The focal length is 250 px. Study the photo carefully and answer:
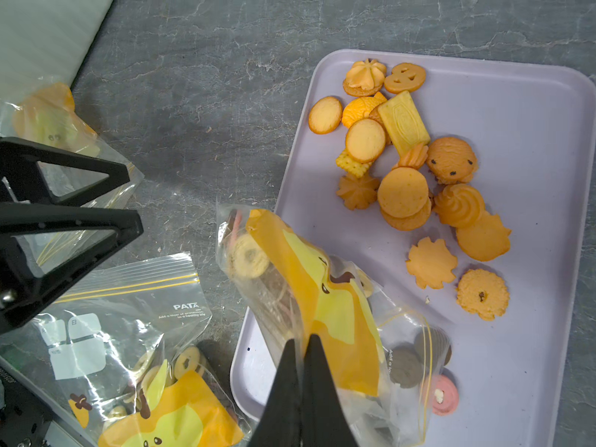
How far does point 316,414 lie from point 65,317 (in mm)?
287

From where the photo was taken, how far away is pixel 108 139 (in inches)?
14.54

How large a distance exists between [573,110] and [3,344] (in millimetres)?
732

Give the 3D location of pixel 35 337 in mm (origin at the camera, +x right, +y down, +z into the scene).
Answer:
(-355, 144, 346)

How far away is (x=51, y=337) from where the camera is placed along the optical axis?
9.56 inches

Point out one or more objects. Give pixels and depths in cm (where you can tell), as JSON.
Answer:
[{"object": "lilac tray", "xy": [536, 127], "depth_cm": 23.9}, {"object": "table", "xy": [199, 97], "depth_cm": 34.3}, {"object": "clear ziploc bag", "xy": [319, 286]}]

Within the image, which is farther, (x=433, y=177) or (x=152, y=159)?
(x=152, y=159)

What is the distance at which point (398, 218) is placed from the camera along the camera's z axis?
0.227 metres

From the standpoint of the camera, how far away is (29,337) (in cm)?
34.8

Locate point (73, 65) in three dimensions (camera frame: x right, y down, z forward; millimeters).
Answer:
(-354, -233, 390)

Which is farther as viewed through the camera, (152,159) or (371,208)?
(152,159)

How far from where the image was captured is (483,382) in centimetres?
22.2

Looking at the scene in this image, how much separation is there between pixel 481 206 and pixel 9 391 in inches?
23.16

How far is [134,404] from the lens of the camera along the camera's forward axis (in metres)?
0.240

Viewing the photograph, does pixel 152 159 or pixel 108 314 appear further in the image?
pixel 152 159

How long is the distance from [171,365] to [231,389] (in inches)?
2.65

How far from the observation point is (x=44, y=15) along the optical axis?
335mm

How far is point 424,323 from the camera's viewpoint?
230mm
